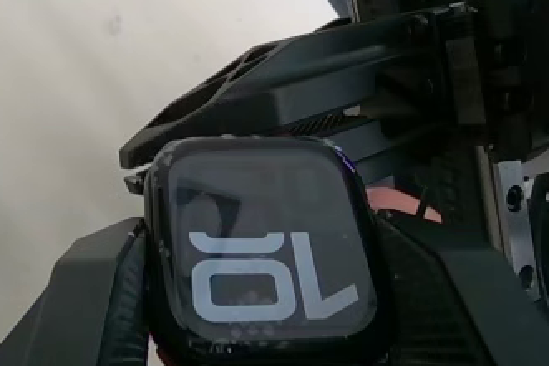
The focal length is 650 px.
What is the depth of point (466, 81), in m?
0.135
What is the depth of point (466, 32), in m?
0.132
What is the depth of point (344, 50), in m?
0.123
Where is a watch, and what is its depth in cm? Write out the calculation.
Pixel: (269, 303)
Endpoints: (160, 355), (384, 351)
Span in the image = sqrt((384 - 160)**2 + (355 - 351)**2) = 224 px
Actual span ~ 2.8 cm
Depth = focal length * actual span / span in the image = 650 * 2.8 / 224 = 8.1 cm
